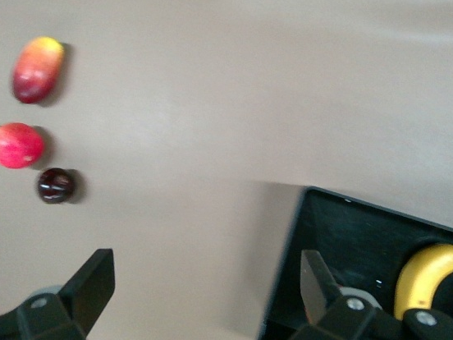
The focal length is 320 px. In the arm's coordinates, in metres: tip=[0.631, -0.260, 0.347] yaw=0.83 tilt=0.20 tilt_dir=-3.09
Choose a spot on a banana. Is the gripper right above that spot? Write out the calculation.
Banana: at (436, 261)
Spot straight below the gripper: (253, 195)
Offset right in the image: about 0.252 m
Offset up in the image: about -0.088 m
Image right, in the arm's axes = (cos(yaw), sin(yaw)) = (cos(0.83), sin(0.83)) = (0.675, 0.738)
Image up, in the arm's axes = (-sin(yaw), cos(yaw)) = (-0.738, 0.675)
Move = offset right * image right + offset up * image up = 0.252 * (0.675, 0.738) + (-0.088) * (-0.738, 0.675) = (0.235, 0.127) m
Goal = tip + move = (0.631, -0.260) + (0.235, 0.127) = (0.866, -0.133) m
Distance to move = sqrt(0.235^2 + 0.127^2) = 0.267 m
Lined up (within 0.02 m)? 0.267 >= 0.02, so no
